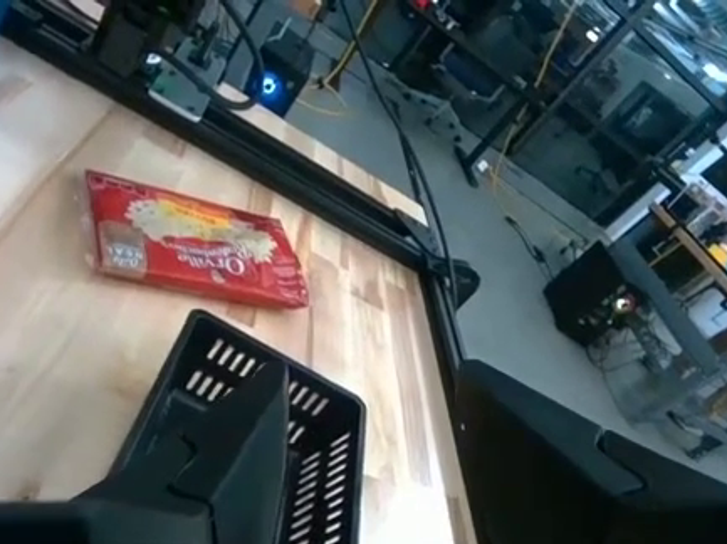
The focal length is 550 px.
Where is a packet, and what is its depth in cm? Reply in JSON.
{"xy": [193, 240], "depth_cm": 39.5}
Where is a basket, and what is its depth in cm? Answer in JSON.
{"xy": [334, 484], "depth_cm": 28.3}
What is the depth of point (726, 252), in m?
3.023
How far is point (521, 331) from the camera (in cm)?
301.4
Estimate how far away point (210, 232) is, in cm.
41.4
